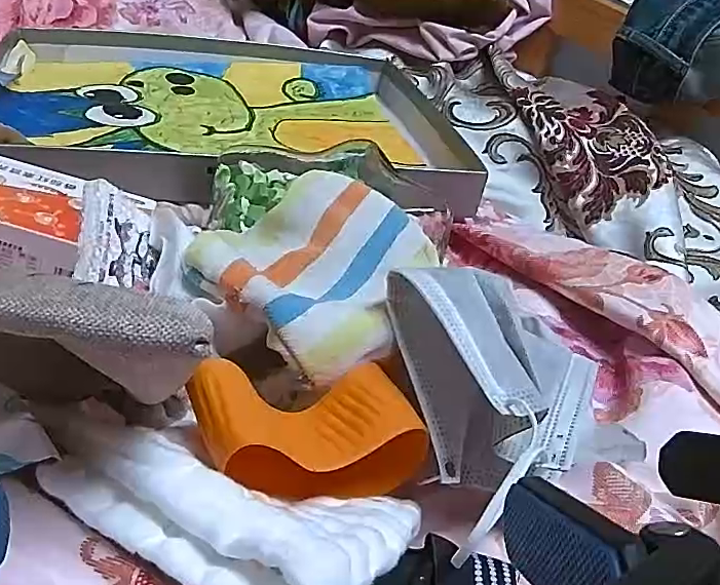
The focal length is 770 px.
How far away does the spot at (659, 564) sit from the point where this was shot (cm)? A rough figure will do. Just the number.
9
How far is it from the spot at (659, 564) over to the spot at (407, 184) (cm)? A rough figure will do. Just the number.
37
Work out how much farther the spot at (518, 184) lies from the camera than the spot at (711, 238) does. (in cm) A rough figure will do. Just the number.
8
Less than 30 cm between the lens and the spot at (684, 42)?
no
